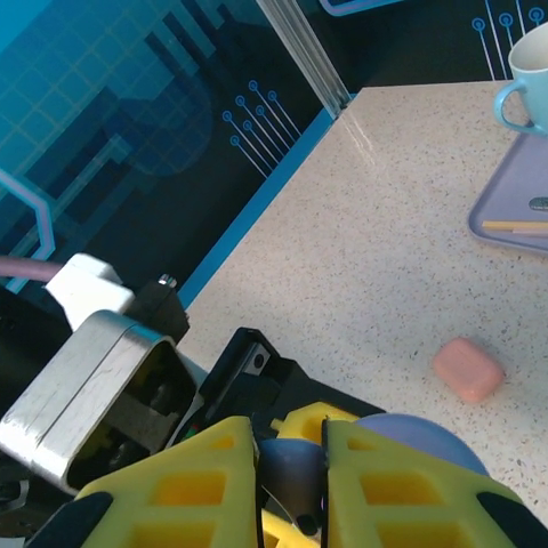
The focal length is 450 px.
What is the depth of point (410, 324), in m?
0.477
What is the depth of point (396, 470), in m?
0.069
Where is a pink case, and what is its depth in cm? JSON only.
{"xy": [473, 373], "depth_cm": 38.8}
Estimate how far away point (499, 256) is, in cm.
46.3
